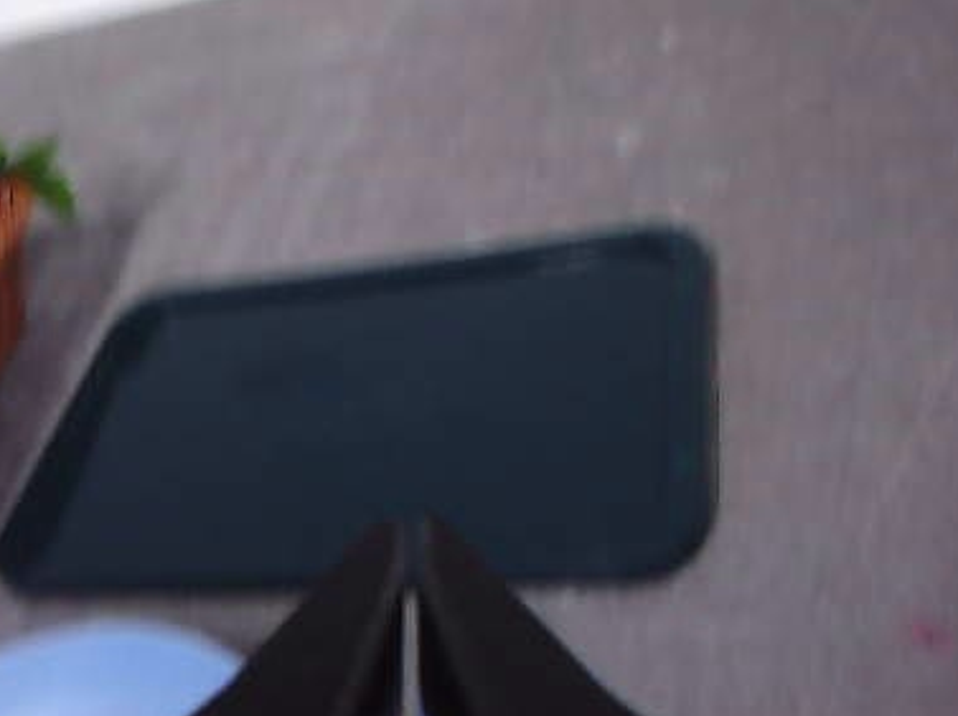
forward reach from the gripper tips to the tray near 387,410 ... 0.277 meters
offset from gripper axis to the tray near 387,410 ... left 0.007 meters / down 0.130 meters
